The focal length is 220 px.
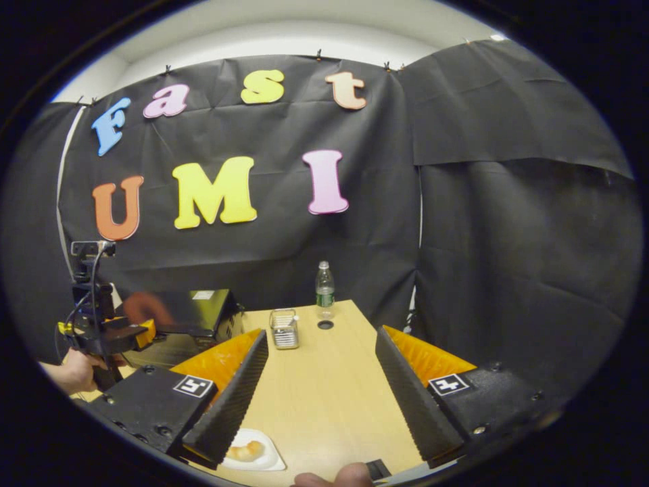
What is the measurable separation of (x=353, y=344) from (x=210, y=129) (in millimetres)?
1053

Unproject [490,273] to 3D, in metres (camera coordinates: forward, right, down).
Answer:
(0.600, 0.594, 0.116)

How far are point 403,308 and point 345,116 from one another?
1.140 m

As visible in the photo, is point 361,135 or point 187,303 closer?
point 187,303

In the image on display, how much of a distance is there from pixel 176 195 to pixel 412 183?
3.470 feet

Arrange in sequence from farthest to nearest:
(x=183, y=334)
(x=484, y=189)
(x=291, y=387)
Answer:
(x=484, y=189) → (x=291, y=387) → (x=183, y=334)

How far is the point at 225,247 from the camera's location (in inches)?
31.99

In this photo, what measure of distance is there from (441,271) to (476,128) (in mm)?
706

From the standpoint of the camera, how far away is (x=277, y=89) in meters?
0.754

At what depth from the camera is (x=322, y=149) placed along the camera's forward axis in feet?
2.811

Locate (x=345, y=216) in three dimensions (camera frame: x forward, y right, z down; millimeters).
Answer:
(914, 88, -132)

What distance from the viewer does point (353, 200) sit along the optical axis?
91.6 cm

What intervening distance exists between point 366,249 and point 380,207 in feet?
0.751

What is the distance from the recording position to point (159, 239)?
28.31 inches

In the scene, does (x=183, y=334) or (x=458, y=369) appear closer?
(x=458, y=369)

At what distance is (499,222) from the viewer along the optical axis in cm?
55.6

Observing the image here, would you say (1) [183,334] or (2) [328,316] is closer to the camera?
(1) [183,334]

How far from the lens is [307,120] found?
81.8 cm

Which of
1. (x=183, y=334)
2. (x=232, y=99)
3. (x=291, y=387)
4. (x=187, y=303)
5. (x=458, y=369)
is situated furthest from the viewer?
(x=232, y=99)

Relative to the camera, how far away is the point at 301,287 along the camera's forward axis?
90.4cm

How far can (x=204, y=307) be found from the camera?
0.438 meters

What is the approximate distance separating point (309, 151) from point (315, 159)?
4.8cm

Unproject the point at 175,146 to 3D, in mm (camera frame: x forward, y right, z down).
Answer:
(675, -634, -480)
